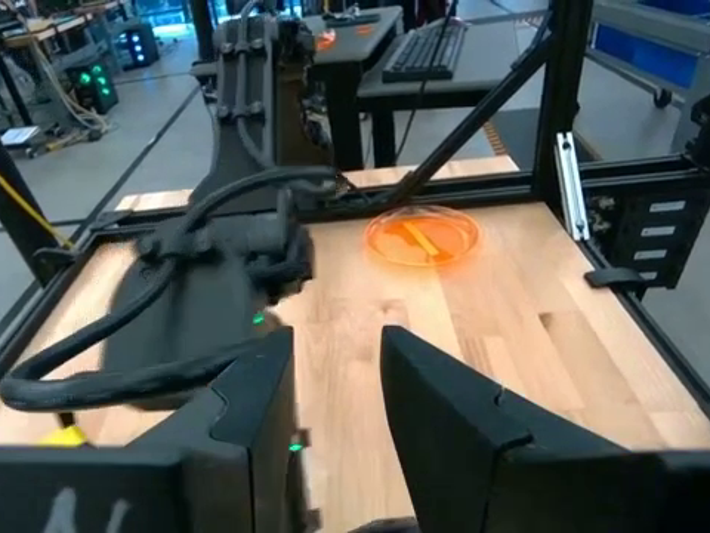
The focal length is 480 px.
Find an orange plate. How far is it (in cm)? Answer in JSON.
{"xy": [422, 236], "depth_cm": 70.1}
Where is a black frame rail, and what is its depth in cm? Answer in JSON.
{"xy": [567, 104], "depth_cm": 65.2}
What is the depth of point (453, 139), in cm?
70.7
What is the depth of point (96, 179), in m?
3.491
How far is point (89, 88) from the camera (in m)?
4.779
